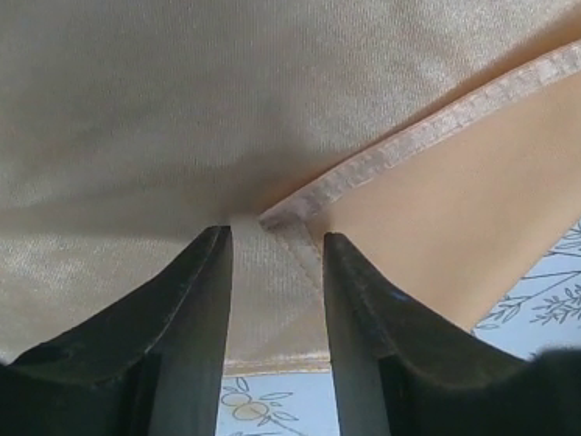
(1) Need to know how much deeper the surface at (x=316, y=189) is than the surface at (x=295, y=30). I need it in centimeters. Just the number.
Solution: 3
(2) Need depth of the surface at (x=117, y=225) from the camera. I need it in centimeters. Just the number.
Solution: 15
(3) I'd like the distance from the camera to the surface at (x=95, y=173). I need it in centimeters. Just the number.
Solution: 14
(4) What is the distance between the camera and the surface at (x=165, y=327) in centimeters? Just the number.
Solution: 9
(5) Please verify whether the lens is less than 7.2 centimeters from the surface at (x=575, y=271). True or false?
Solution: false
